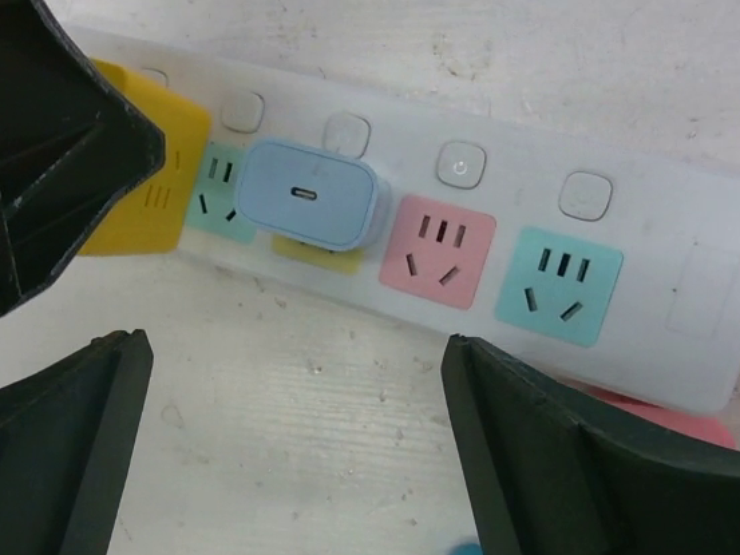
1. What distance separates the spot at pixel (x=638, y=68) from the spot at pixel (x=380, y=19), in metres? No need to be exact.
Looks like 0.10m.
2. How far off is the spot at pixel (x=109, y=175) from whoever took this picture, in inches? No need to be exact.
It's 6in away.
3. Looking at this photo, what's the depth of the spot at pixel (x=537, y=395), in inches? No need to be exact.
4in.
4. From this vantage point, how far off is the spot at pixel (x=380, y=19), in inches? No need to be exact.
It's 9in away.
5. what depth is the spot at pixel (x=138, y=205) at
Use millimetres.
Roughly 189mm.
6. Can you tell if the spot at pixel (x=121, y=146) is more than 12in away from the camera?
no
